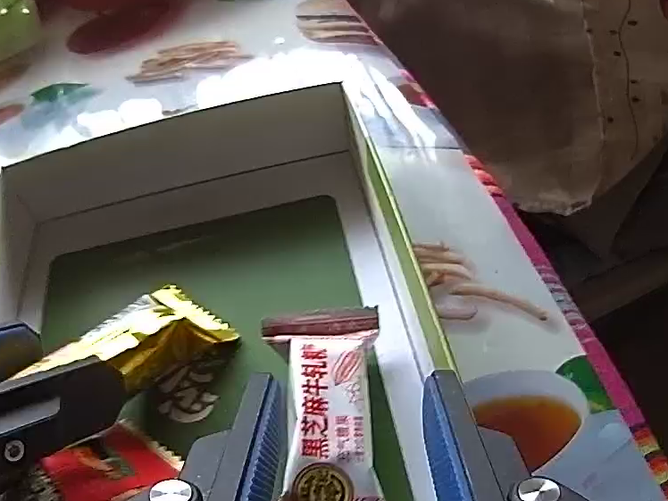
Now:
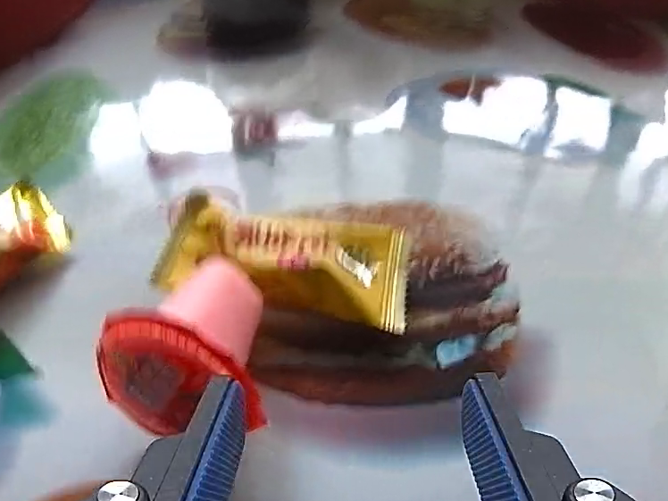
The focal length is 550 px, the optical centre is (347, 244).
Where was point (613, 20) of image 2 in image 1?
[153, 6]
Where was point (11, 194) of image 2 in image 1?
out of view
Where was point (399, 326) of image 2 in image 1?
out of view
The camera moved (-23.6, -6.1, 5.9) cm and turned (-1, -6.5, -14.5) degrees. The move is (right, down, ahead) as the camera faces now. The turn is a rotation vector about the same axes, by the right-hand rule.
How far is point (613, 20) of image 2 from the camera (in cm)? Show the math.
In image 1: (153, 6)
Lens distortion: too large to triangulate
Depth ≈ 32.0 cm
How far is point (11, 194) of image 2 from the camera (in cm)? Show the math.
In image 1: out of view, so can't triangulate
Depth ≈ 18.9 cm
